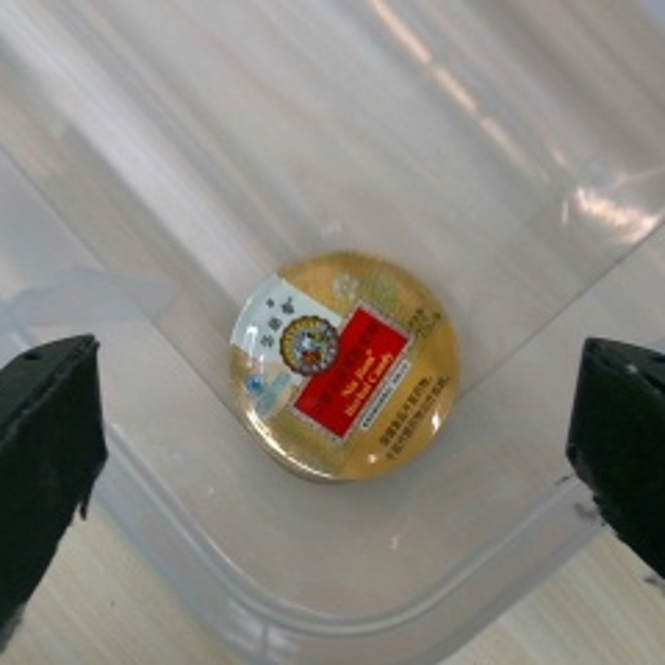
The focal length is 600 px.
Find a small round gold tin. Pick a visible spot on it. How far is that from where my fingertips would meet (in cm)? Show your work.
Where the fingertips would meet: at (332, 367), depth ≈ 11.2 cm
Small round gold tin: at (344, 364), depth ≈ 17.9 cm
Forward = object depth - fingertip depth = 17.9 - 11.2 = 6.7 cm
Right of the fingertips ≈ 0.9 cm
Down from the fingertips ≈ 0.3 cm
Total distance = sqrt(forward^2 + right^2 + down^2) = sqrt(6.7^2 + 0.9^2 + 0.3^2) = 6.8 cm
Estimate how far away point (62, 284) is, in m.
0.213
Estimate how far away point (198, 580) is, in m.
0.212
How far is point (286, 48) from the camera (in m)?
0.206
